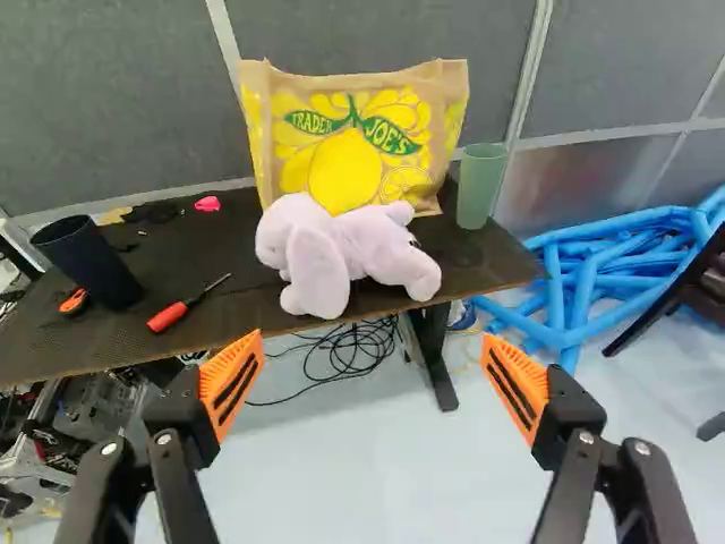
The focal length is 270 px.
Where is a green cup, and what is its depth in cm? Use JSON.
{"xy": [484, 159], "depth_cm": 52.4}
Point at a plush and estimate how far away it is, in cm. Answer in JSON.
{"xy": [318, 249], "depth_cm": 38.9}
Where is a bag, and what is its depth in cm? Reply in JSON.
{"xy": [356, 141], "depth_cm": 62.5}
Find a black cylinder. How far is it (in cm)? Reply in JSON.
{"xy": [74, 244], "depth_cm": 42.4}
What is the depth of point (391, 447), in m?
0.89
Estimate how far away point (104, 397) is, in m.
0.81
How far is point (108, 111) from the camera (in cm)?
71.5
